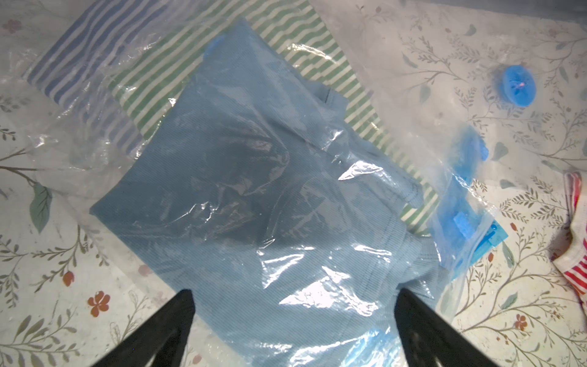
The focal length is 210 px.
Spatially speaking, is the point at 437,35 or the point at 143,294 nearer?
the point at 143,294

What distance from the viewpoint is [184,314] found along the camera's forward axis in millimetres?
88

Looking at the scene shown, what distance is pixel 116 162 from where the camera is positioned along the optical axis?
187 millimetres

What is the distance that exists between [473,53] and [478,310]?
305mm

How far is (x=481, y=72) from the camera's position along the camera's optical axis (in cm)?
27.8

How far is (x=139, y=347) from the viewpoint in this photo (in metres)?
0.06

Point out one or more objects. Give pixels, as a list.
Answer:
- folded blue garment [254,191]

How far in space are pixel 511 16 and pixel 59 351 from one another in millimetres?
639

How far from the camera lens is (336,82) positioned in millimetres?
238

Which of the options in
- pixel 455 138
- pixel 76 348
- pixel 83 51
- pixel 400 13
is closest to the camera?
pixel 76 348

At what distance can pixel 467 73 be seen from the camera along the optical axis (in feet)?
0.90

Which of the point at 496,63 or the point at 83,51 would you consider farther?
the point at 496,63

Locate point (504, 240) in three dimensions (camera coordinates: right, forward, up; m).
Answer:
(0.247, 0.239, -0.063)

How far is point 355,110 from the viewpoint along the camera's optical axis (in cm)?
23.6

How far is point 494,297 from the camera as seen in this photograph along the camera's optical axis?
0.734 feet

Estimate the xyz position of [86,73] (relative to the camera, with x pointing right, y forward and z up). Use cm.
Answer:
(-19.9, 19.7, 9.9)

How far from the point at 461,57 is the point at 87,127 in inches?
17.39

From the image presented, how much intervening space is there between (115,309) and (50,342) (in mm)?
46
